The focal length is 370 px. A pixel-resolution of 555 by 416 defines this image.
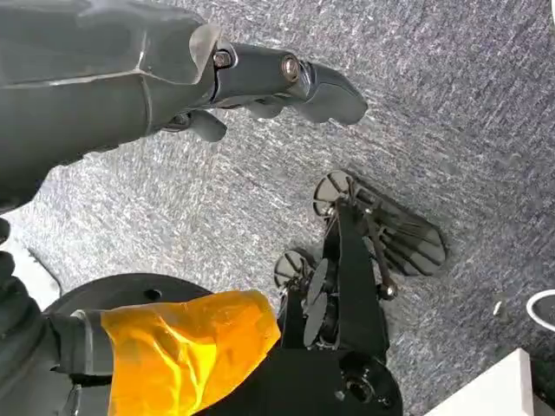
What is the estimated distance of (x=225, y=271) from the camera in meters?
0.87

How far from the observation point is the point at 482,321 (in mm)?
594

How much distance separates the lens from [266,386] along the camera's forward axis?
9.25 inches

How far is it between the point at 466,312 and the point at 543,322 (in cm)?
10.1

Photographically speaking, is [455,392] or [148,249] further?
[148,249]

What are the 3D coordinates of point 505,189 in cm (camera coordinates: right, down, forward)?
(33.1, -2.7, 54.3)

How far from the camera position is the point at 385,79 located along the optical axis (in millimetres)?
603

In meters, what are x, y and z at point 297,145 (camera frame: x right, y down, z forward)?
(0.038, -0.119, 0.707)

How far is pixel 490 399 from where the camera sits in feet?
1.75

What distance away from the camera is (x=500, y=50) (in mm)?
516

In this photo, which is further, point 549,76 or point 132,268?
point 132,268

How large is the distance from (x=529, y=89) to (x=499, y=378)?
42.0 centimetres

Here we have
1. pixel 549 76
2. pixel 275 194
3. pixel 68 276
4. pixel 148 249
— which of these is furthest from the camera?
pixel 68 276

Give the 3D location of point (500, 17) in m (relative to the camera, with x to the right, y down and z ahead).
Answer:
(0.305, -0.261, 0.510)

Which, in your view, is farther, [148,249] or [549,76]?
[148,249]

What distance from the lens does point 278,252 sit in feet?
2.56

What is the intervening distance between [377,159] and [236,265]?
15.90 inches

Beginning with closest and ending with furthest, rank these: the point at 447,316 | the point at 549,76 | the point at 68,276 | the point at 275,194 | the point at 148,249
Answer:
the point at 549,76, the point at 447,316, the point at 275,194, the point at 148,249, the point at 68,276

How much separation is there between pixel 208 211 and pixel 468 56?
1.942 ft

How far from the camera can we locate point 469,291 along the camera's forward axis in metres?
0.60

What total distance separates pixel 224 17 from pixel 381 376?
70.7cm

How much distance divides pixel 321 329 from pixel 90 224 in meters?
1.01

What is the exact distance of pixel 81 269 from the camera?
122.0 centimetres
